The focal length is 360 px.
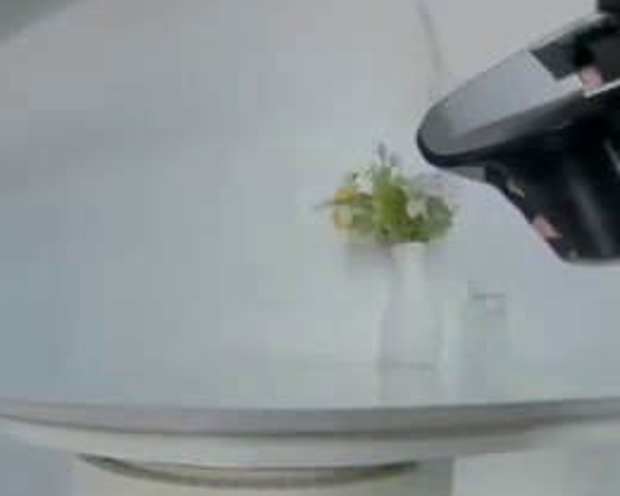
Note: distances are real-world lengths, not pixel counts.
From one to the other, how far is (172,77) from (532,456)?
1250 millimetres

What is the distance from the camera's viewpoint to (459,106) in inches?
6.66

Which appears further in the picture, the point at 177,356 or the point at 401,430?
the point at 177,356

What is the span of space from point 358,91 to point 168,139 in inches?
18.59

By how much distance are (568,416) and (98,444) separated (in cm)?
20.9

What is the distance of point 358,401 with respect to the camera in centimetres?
66.9

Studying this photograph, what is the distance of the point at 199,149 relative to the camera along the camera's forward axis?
0.883 m

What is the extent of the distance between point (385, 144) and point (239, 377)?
0.604 metres

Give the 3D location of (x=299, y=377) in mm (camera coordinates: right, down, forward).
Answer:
(-18, 259, 695)

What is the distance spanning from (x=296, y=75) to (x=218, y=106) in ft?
0.673

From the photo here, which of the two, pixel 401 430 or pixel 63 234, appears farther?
pixel 63 234

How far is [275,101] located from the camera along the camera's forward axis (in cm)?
90.0

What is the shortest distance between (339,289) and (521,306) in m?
0.375

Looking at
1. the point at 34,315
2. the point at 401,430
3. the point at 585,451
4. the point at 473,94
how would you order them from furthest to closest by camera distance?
1. the point at 34,315
2. the point at 585,451
3. the point at 473,94
4. the point at 401,430

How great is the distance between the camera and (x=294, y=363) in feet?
2.310

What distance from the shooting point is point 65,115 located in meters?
0.988

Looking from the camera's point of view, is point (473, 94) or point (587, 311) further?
point (587, 311)

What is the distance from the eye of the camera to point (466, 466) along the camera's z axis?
1.978 ft

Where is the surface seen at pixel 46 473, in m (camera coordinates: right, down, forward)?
(-0.700, 0.554, 0.662)

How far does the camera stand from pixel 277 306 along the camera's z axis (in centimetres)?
74.6

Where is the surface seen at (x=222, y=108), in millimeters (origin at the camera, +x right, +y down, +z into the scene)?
(-205, -355, 911)

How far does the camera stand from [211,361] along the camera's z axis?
0.722 metres

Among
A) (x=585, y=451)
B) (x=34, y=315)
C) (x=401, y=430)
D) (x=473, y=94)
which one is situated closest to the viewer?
(x=401, y=430)
